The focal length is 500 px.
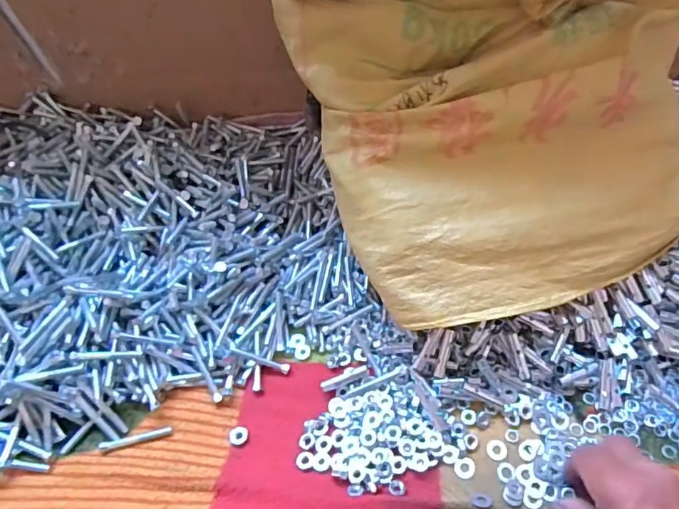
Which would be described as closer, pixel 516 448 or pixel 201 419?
pixel 516 448

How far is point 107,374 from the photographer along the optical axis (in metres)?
0.489

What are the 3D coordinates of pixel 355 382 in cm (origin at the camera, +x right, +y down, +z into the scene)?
(1.9, 11.8, 47.2)

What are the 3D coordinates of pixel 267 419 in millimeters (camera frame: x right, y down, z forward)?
(-60, 149, 474)

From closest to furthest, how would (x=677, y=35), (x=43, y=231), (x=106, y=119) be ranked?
(x=677, y=35), (x=43, y=231), (x=106, y=119)

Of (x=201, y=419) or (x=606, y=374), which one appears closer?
(x=606, y=374)

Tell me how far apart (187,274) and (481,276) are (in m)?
0.297

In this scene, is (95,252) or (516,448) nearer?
(516,448)

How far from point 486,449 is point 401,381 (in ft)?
0.310

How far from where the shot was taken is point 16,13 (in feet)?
1.892

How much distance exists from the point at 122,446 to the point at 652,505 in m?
0.422

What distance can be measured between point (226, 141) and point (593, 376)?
48.7 centimetres

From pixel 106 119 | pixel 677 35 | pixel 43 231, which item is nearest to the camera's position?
pixel 677 35

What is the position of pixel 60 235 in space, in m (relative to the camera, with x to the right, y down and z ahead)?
(-0.273, -0.020, 0.560)

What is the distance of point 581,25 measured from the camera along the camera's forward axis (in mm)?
404

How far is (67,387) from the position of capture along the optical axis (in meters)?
0.489

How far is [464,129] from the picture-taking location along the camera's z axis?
0.427m

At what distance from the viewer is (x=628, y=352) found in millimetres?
428

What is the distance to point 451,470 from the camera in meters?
0.422

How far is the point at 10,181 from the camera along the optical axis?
0.568 m

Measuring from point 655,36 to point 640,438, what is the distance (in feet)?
1.171

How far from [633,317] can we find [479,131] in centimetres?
22.4

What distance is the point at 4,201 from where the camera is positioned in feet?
1.816
